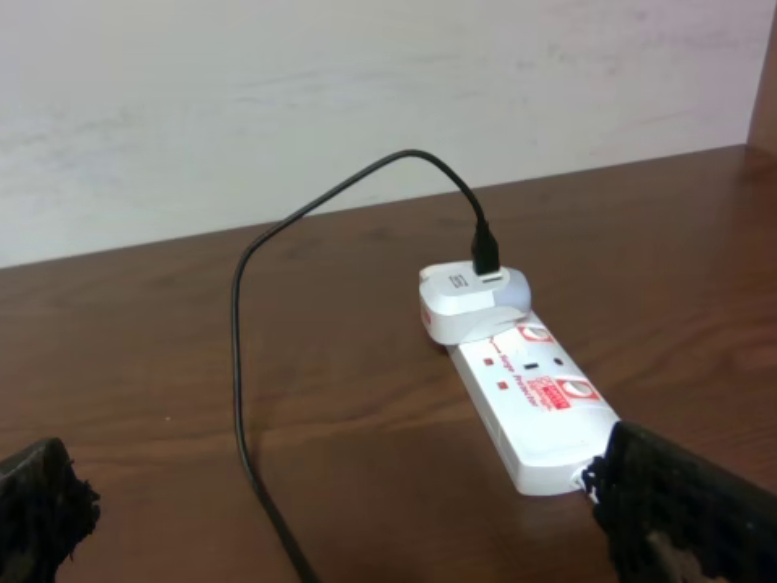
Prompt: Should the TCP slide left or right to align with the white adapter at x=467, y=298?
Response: For the white adapter at x=467, y=298, it's right.

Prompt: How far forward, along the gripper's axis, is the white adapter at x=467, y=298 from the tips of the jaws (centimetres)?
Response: 22.8 centimetres from the fingertips.

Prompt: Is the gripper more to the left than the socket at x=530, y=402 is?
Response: yes

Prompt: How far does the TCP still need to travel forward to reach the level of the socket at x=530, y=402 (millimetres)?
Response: 164 millimetres or so.

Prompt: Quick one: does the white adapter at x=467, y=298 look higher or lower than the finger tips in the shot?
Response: The white adapter at x=467, y=298 is higher in the shot.

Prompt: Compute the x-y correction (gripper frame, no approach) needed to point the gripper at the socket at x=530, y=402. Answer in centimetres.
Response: The alignment correction needed for the socket at x=530, y=402 in the gripper's frame is 11.1 centimetres to the right and 10.4 centimetres down.

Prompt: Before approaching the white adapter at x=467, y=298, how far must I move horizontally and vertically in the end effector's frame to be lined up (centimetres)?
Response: Move 8.8 centimetres to the right and 7.2 centimetres down.

